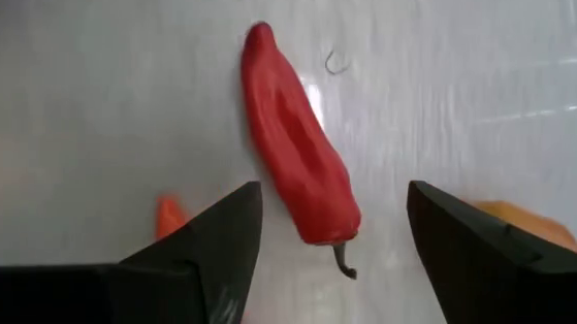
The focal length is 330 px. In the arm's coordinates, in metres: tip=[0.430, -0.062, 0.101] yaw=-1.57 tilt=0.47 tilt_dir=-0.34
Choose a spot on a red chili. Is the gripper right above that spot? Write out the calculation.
Red chili: at (306, 167)
Where the gripper would land: (298, 184)
Gap right in the image ≈ 0.004 m
Gap up in the image ≈ 0.010 m
Image right, in the arm's axes = (cos(yaw), sin(yaw)) = (cos(-1.57), sin(-1.57)) = (0.001, -1.000)
Image up, in the arm's axes = (-sin(yaw), cos(yaw)) = (1.000, 0.001)
Move = gap right × image right + gap up × image up = 0.004 × (0.001, -1.000) + 0.010 × (1.000, 0.001) = (0.010, -0.004) m
Goal = tip + move = (0.430, -0.062) + (0.010, -0.004) = (0.440, -0.066) m
Length of the move = √(0.010² + (-0.004)²) = 0.011 m
Lined up (within 0.02 m)? 0.011 < 0.02, so yes
